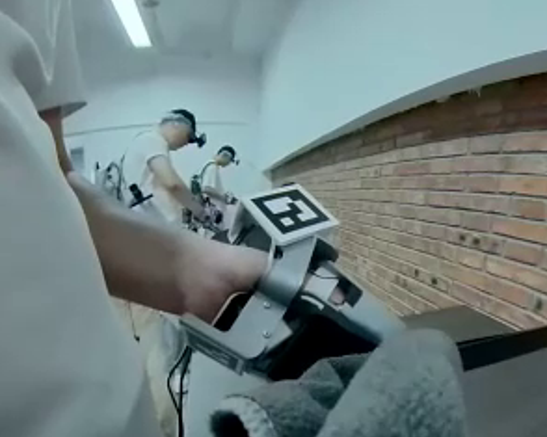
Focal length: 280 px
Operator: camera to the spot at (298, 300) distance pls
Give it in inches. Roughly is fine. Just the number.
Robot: 9
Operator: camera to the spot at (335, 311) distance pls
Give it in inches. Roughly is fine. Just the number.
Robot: 8
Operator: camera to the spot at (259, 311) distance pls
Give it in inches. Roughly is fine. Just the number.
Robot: 8
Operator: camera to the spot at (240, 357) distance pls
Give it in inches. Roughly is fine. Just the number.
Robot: 7
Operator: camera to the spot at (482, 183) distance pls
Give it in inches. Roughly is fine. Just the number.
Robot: 28
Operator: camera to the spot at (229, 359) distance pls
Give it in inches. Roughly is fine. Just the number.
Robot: 8
